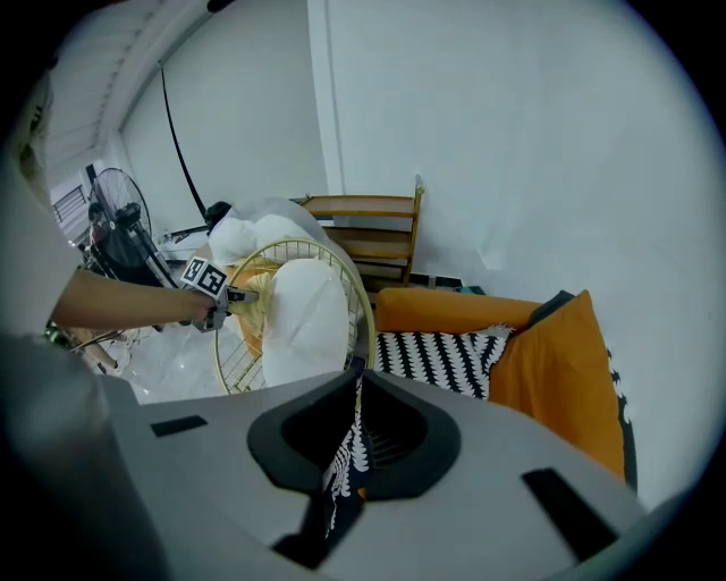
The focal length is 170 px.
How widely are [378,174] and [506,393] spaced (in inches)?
45.11

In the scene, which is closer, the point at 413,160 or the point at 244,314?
the point at 244,314

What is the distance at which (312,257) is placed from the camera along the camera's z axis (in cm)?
48.3

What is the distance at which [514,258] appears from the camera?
741mm

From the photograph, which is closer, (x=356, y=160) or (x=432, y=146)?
(x=432, y=146)

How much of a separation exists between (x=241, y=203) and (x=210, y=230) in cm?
131.5

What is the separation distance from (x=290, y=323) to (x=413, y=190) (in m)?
0.963

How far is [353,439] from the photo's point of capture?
0.403 metres

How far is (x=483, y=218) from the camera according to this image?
0.899 meters

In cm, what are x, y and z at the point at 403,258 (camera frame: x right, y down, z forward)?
(21.5, -16.0, 89.6)

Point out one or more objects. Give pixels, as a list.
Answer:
- patterned fabric [339,455]

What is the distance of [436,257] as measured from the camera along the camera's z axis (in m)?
1.194

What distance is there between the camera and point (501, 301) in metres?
0.493

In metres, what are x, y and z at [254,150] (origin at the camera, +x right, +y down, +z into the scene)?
(-0.872, -1.109, 1.019)

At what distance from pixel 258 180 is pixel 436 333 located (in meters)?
1.735

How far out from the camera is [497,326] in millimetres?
463

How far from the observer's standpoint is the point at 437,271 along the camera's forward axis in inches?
50.28

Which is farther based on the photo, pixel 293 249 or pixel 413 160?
pixel 413 160
